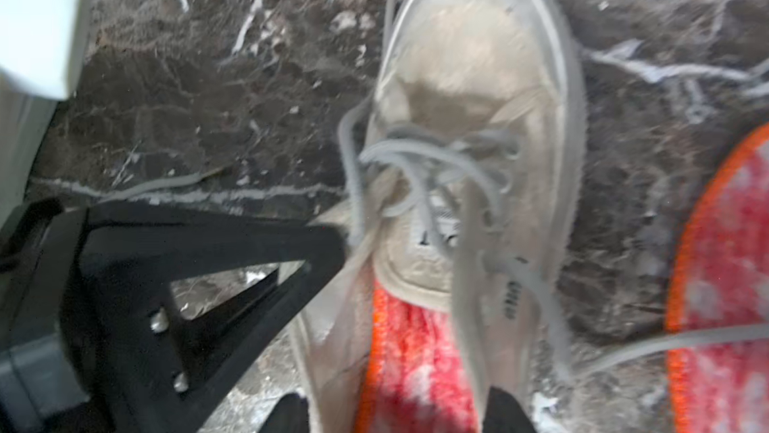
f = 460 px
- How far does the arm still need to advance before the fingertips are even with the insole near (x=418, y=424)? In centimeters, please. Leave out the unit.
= 5.5
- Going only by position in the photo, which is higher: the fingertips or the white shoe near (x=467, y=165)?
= the white shoe near (x=467, y=165)
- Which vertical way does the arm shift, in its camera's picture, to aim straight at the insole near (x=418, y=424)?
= down
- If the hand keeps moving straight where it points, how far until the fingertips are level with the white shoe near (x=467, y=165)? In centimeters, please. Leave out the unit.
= 7.8
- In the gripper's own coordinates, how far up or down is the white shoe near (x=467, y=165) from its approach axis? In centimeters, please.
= 1.2 up
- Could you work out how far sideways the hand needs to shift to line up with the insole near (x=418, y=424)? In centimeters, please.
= 1.0 to the right
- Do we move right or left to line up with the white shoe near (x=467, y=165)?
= right
